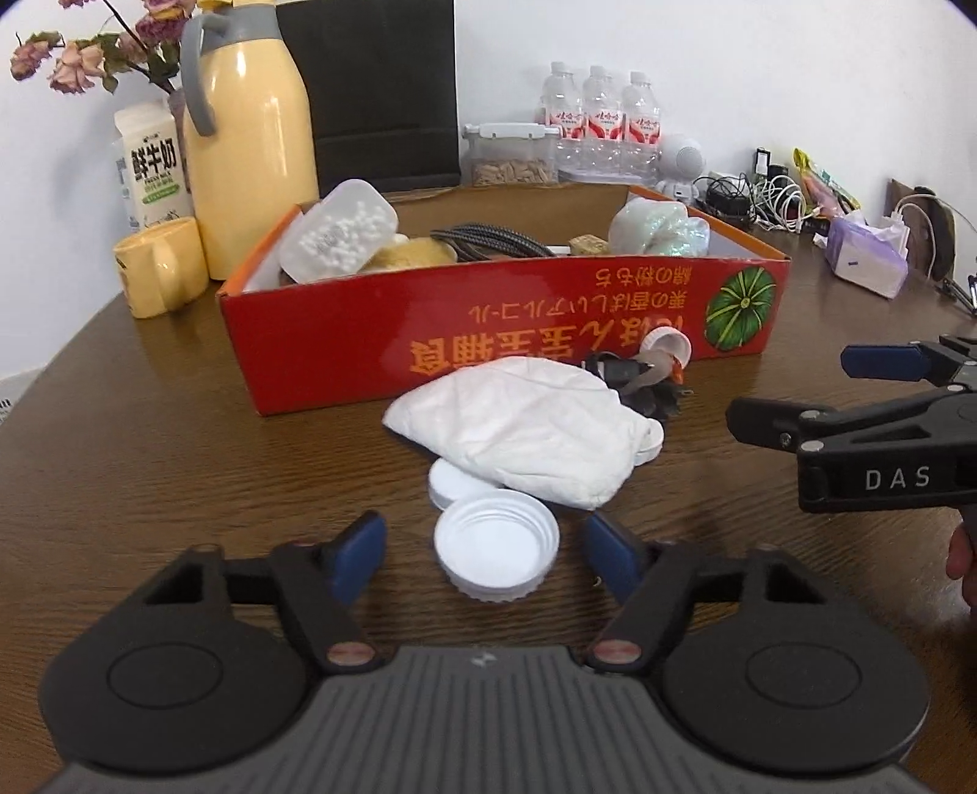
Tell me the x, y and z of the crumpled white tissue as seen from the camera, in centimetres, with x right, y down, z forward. [1.6, 0.8, 18.4]
